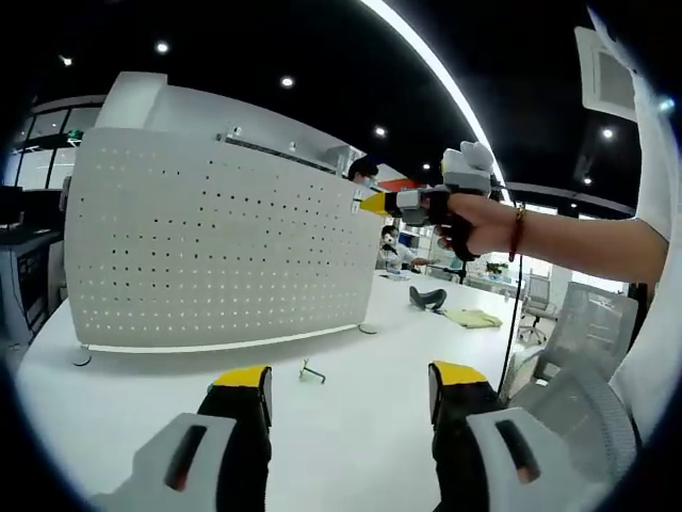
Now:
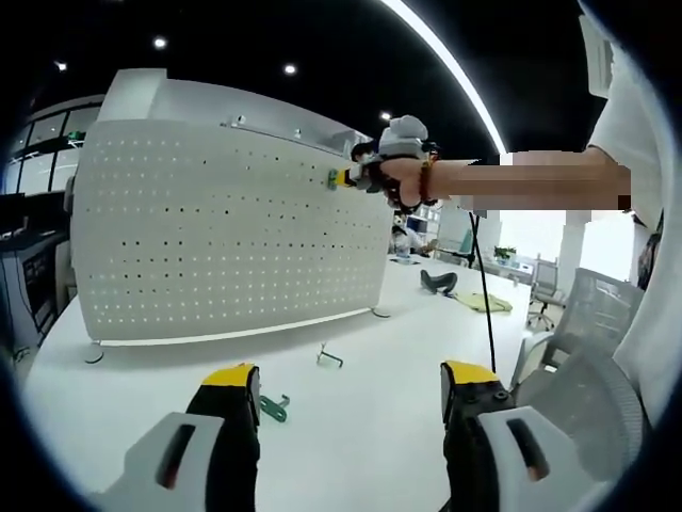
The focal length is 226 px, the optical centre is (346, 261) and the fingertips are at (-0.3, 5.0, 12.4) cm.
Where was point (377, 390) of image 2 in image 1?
[361, 406]
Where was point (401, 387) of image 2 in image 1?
[385, 403]
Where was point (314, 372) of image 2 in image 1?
[298, 388]
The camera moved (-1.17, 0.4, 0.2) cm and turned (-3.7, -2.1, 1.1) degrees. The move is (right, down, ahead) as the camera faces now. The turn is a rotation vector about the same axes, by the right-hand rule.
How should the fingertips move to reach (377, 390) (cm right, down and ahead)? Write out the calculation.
Match in image 1: (361, 406)
Lens distortion: too large to triangulate
Depth by eye ≈ 30.2 cm
Right of the camera ≈ 4.8 cm
Down from the camera ≈ 19.8 cm
Offset = (right, down, depth) − fingertips = (4.8, 19.8, 30.2) − (-0.3, 5.0, 12.4) = (5.1, 14.8, 17.8) cm
Is that point where the fingertips would close? no
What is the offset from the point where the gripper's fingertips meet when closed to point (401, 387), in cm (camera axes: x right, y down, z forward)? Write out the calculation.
Match in image 1: (385, 403)
Lens distortion: too large to triangulate
Depth by eye ≈ 31.2 cm
Right of the camera ≈ 8.7 cm
Down from the camera ≈ 20.1 cm
Offset = (right, down, depth) − fingertips = (8.7, 20.1, 31.2) − (-0.3, 5.0, 12.4) = (9.0, 15.1, 18.8) cm
Is that point where the fingertips would close? no
